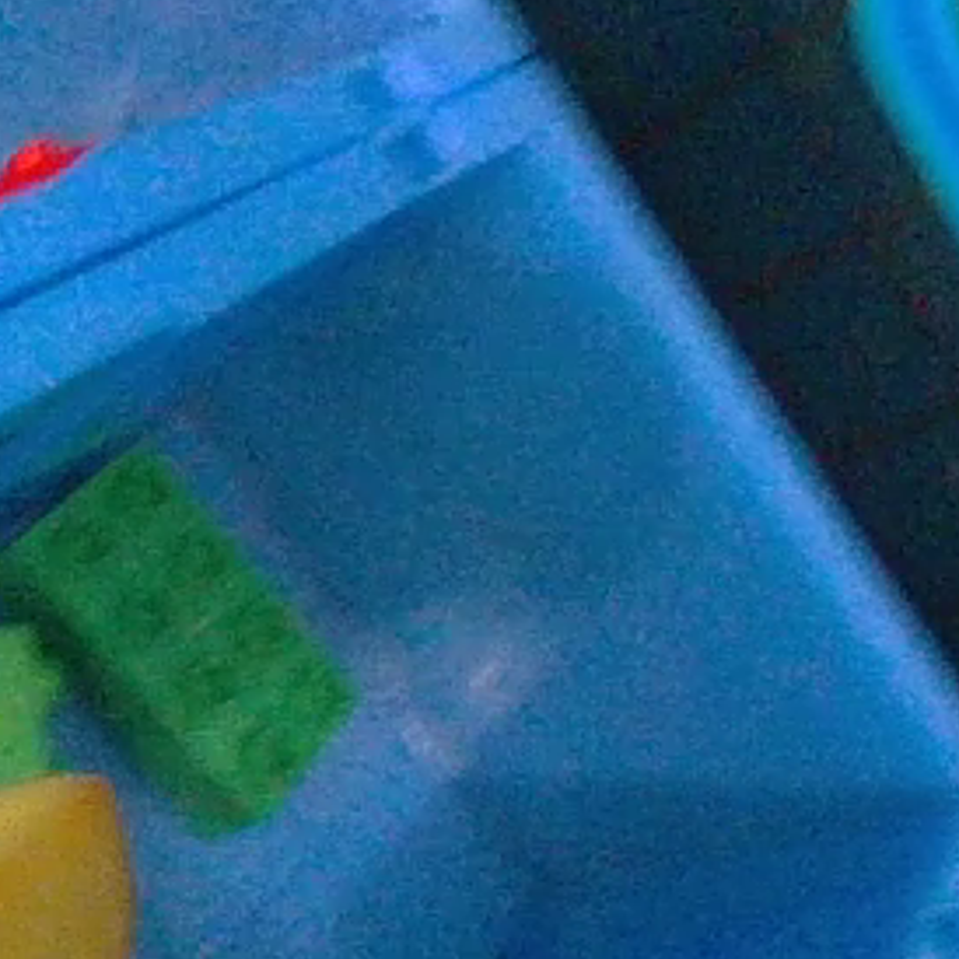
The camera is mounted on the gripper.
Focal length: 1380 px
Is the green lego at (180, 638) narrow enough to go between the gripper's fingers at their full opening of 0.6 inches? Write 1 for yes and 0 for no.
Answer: 0
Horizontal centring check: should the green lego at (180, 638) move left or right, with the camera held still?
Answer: right
